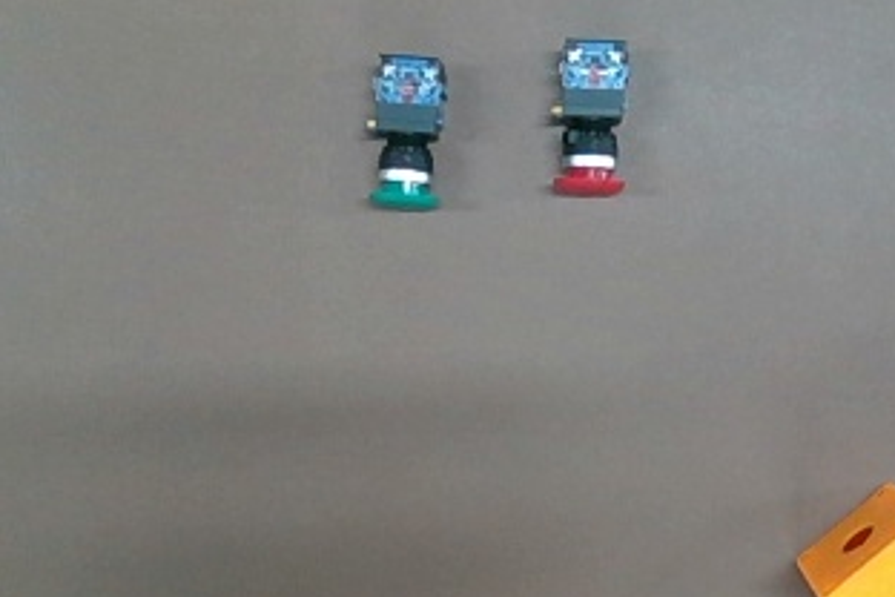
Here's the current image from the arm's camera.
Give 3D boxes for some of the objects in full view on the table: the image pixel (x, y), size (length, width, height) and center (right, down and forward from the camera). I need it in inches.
small electronic component: [408, 90]; [3.1, 1.5, 1.0]; [-0.8, -3.5, 24.4] in

